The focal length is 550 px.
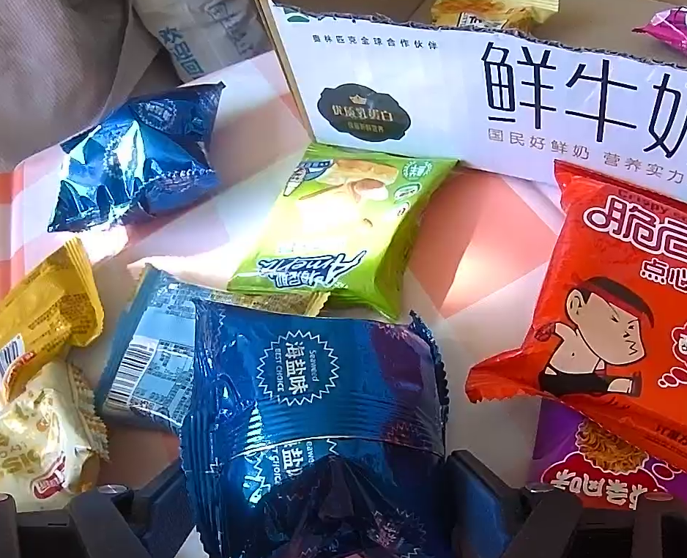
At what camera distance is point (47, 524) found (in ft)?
0.241

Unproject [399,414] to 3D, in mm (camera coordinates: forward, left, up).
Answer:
(112, -12, -28)

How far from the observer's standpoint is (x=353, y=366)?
0.375ft

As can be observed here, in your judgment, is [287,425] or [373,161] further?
[373,161]

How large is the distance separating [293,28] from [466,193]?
0.094 metres

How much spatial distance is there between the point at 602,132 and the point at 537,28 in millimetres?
128

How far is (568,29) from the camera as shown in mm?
257

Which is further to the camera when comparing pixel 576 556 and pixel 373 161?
pixel 373 161

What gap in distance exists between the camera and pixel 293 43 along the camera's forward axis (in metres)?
0.203

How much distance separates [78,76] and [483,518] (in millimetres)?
631

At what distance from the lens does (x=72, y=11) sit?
0.499m

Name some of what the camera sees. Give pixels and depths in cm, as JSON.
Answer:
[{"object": "crinkly blue packet", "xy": [320, 411], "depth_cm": 10.6}]

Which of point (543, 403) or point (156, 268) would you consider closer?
point (543, 403)

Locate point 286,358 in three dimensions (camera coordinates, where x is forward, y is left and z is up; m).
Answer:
(0.114, 0.012, -0.017)

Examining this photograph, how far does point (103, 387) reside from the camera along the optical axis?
19.0 cm

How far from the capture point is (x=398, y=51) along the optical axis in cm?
18.4

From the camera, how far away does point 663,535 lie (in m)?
0.072
